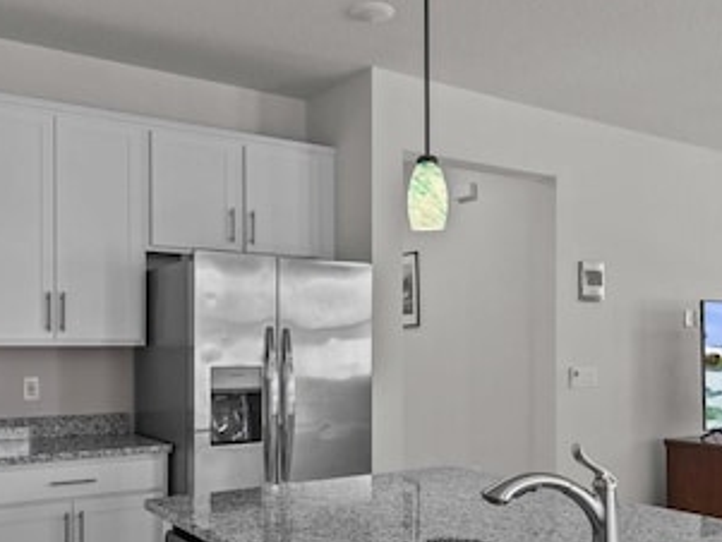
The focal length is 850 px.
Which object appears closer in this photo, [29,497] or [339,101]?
[29,497]

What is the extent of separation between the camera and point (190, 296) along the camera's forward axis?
356cm

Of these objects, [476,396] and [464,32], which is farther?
[476,396]

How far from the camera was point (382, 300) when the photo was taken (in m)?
4.27

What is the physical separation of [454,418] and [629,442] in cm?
113

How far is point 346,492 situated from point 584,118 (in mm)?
3575

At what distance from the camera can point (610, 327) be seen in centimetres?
536

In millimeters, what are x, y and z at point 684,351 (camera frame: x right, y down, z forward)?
(2222, 565, 5822)

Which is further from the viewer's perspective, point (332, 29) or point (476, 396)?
point (476, 396)

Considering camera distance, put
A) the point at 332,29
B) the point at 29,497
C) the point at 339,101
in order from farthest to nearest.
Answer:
the point at 339,101 → the point at 332,29 → the point at 29,497

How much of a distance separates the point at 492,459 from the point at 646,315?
1376mm

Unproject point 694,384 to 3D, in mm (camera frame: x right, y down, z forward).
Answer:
(2314, 803, 5865)

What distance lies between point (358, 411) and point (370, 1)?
5.95 feet

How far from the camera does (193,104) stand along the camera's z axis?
4480 mm

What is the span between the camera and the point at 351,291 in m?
4.03

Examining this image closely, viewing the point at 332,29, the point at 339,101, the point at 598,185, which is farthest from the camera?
the point at 598,185

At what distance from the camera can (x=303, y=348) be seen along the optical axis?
3.85 meters

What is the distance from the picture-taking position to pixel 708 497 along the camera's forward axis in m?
5.21

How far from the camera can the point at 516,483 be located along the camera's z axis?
163cm

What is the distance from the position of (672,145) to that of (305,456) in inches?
140

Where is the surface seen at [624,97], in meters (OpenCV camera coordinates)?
(1.47, -0.95, 4.88)

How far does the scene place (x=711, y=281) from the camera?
19.8ft

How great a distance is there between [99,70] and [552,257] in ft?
9.00
